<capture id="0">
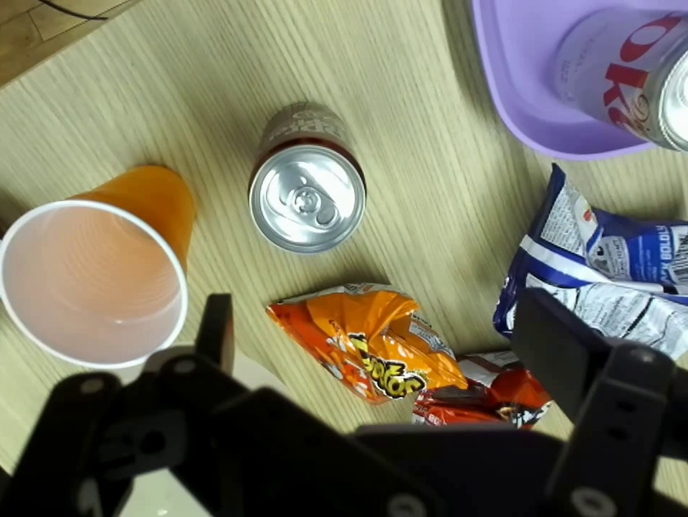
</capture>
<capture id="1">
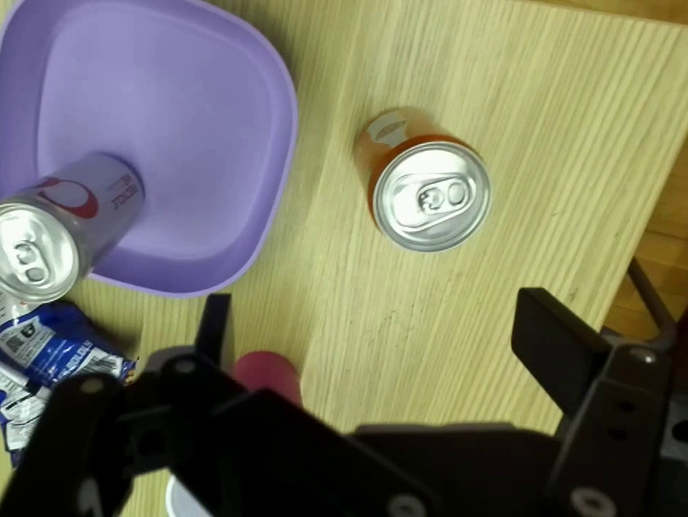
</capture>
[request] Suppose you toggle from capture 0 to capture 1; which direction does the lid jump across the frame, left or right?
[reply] right
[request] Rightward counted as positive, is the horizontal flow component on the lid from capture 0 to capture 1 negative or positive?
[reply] positive
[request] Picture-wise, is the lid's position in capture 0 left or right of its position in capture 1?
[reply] left
